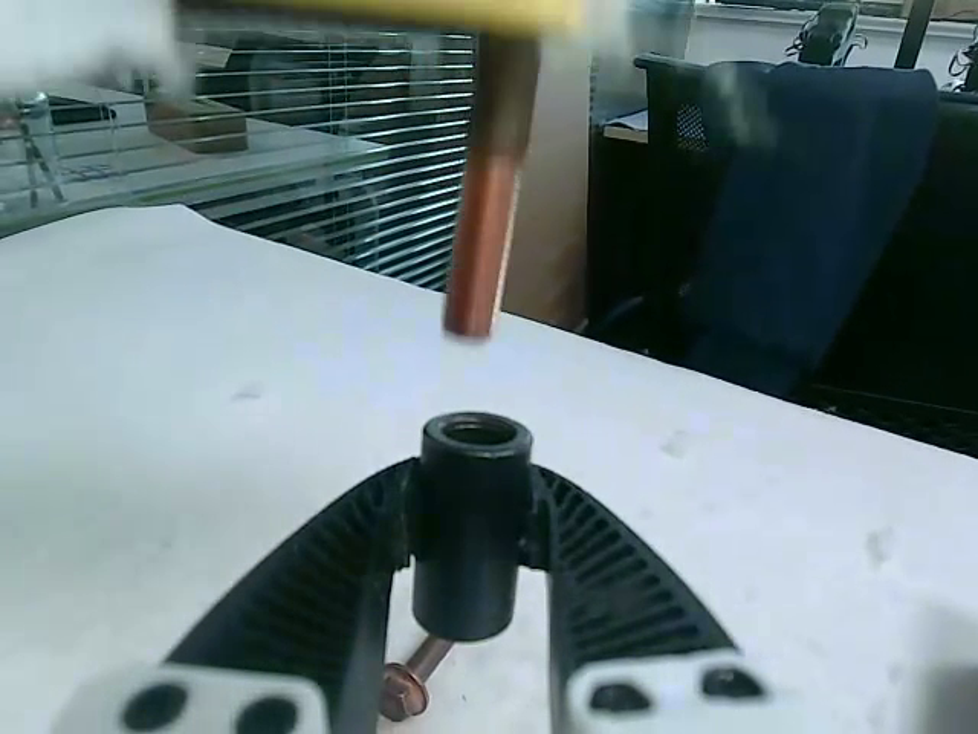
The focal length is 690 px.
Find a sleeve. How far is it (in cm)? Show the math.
Position in the image: (469, 522)
Edges: (457, 642), (477, 412)
Apparent size = sqrt((477 - 457)^2 + (642 - 412)^2) = 231 px
True size ≈ 4.1 cm
Distance from the camera = focal length * true size / apparent size = 690 * 4.1 / 231 = 12.2 cm
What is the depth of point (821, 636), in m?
0.298
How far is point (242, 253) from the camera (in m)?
0.661
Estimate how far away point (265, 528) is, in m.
0.330
